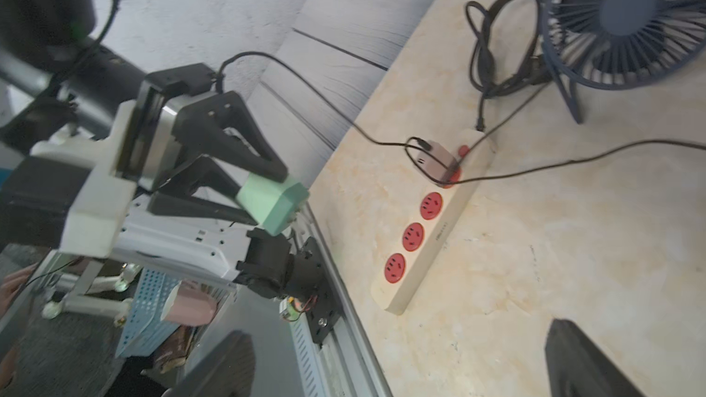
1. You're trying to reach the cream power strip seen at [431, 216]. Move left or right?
Going by the photo, right.
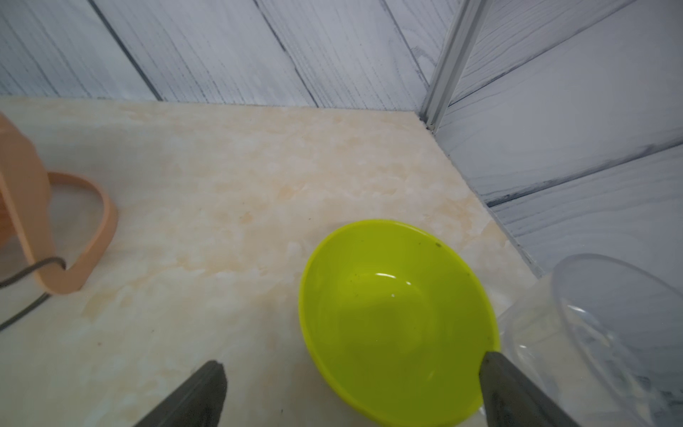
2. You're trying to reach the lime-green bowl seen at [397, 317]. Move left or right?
Going by the photo, right.
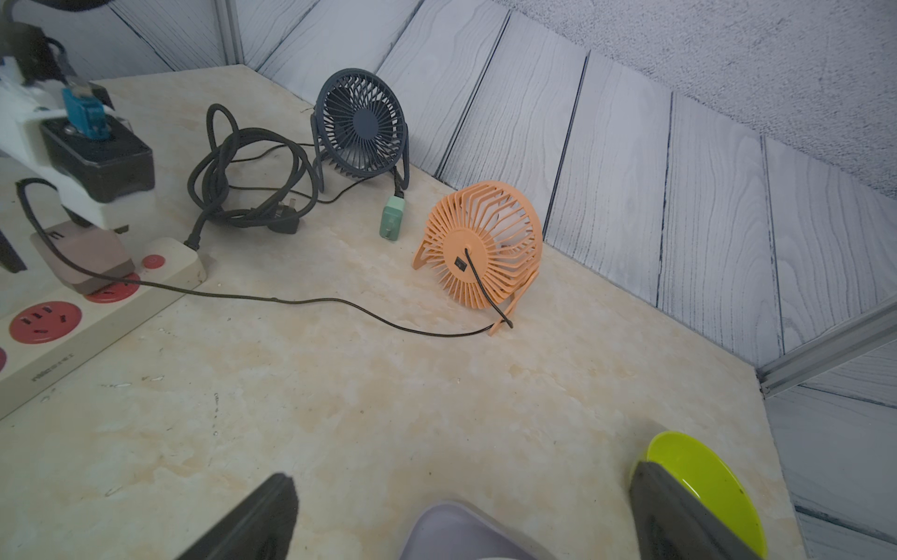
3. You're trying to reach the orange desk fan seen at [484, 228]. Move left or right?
Going by the photo, right.
